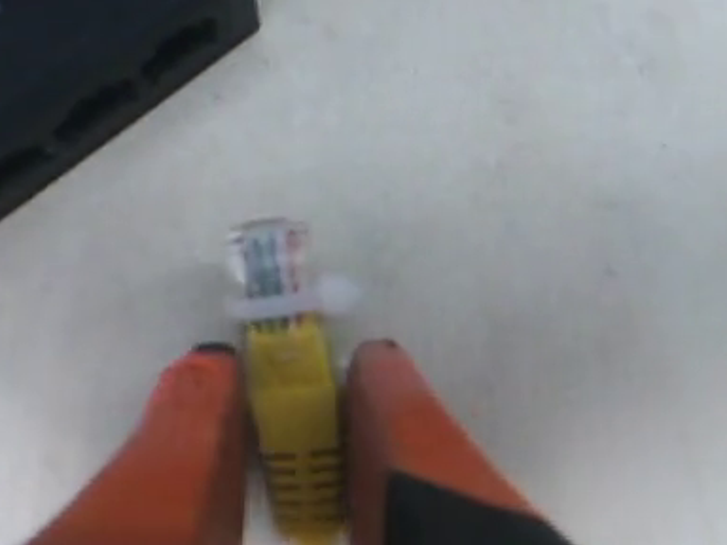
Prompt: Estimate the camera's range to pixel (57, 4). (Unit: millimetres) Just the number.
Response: 113

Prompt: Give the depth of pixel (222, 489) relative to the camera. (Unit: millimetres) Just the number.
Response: 95

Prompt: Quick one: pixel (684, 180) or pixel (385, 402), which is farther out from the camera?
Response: pixel (684, 180)

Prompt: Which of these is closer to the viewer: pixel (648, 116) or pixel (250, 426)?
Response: pixel (250, 426)

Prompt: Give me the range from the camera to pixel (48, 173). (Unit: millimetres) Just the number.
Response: 130

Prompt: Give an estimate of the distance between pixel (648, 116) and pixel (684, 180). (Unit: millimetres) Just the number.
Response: 11

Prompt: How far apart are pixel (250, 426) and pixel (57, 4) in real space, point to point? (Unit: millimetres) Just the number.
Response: 59

